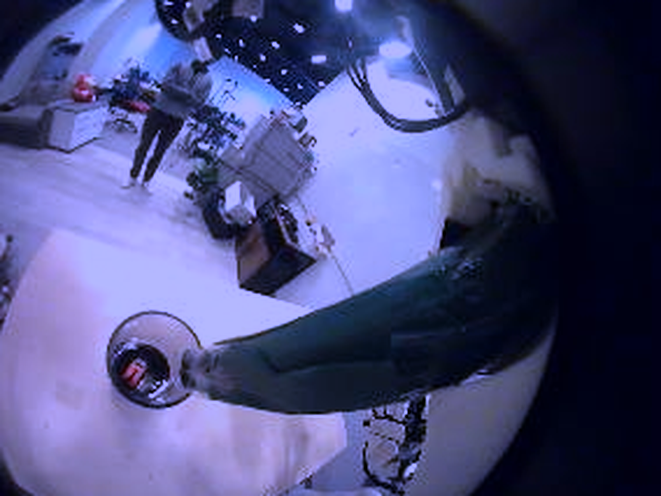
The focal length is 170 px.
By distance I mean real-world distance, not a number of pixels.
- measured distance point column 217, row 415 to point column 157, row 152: 2074 mm
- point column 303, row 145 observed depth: 2090 mm
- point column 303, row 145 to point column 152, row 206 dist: 1908 mm
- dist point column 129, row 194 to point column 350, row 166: 2391 mm
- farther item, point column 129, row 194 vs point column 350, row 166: Point column 350, row 166
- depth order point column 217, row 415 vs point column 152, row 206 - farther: Point column 152, row 206
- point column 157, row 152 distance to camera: 1000 mm
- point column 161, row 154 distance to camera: 1052 mm
